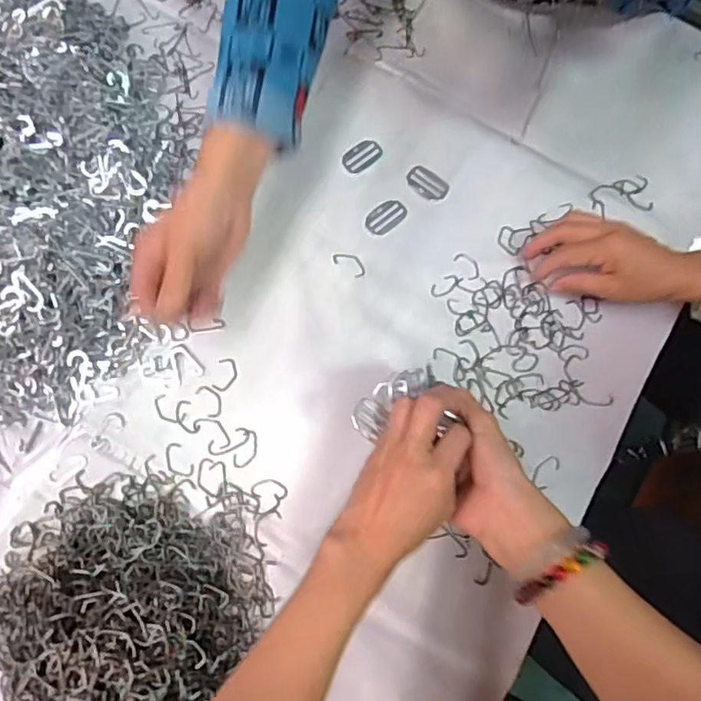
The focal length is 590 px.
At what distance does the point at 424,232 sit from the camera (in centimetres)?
61.5

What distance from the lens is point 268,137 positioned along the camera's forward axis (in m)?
0.461

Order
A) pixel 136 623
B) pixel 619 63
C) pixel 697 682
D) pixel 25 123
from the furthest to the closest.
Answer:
pixel 619 63 → pixel 25 123 → pixel 136 623 → pixel 697 682

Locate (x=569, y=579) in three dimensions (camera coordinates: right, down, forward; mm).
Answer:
(140, 147, 376)

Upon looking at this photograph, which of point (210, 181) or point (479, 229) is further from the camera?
point (479, 229)

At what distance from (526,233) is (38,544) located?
55.3cm

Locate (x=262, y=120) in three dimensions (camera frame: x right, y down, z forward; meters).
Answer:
(-0.068, -0.179, 0.455)

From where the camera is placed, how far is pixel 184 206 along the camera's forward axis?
0.423 m

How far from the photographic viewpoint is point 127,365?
0.563m

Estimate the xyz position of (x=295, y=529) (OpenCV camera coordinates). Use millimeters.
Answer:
(-49, 160, 526)

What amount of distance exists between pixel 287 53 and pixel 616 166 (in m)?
0.389

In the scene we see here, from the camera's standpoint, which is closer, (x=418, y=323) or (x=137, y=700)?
(x=137, y=700)

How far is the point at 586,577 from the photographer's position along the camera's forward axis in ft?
1.215

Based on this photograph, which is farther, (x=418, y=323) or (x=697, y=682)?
(x=418, y=323)

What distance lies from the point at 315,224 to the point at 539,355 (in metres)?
0.262

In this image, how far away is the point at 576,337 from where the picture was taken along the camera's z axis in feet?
1.924

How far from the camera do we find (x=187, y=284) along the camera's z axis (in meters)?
0.435

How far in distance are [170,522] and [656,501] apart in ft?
1.813

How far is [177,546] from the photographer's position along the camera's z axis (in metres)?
0.503

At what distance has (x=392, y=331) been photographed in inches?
22.99

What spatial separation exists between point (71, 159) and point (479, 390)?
46.1 cm

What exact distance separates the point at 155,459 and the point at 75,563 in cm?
10.5

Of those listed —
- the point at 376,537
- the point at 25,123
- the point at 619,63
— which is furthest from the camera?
the point at 619,63
